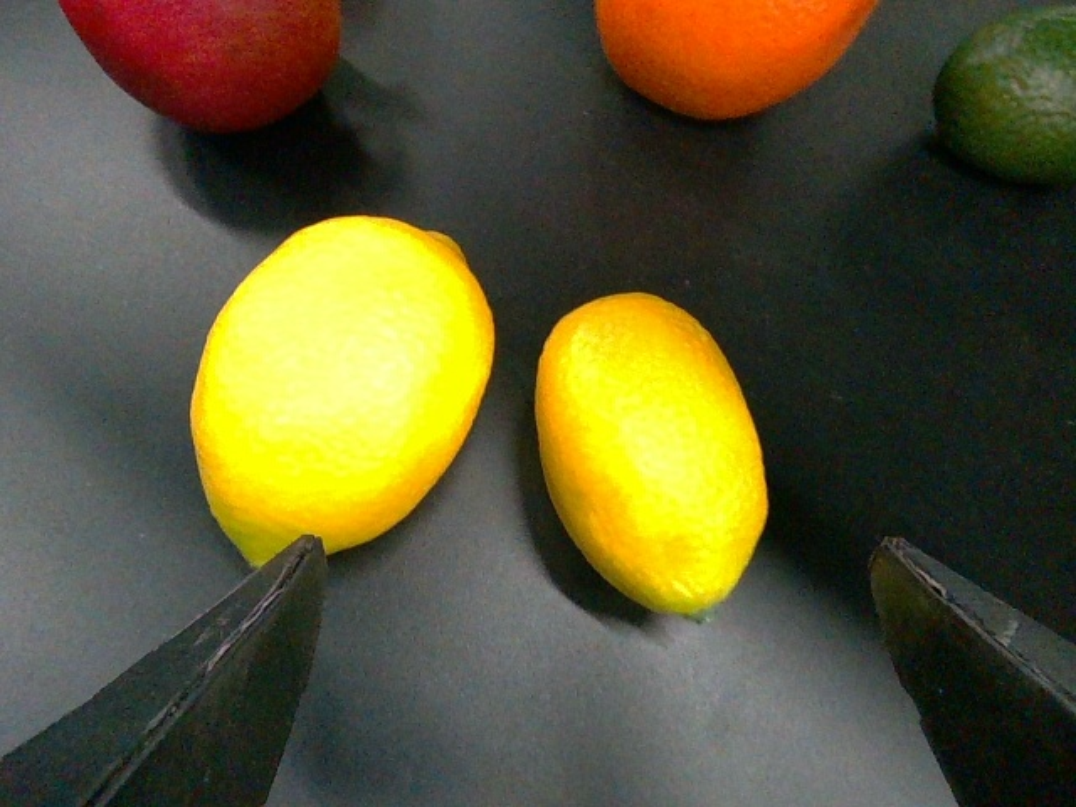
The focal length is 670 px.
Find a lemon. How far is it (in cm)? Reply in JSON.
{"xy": [342, 379], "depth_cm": 13.6}
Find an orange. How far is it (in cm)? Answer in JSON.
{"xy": [712, 59], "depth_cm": 20.9}
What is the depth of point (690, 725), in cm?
16.5
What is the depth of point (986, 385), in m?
0.215
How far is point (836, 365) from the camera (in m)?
0.213
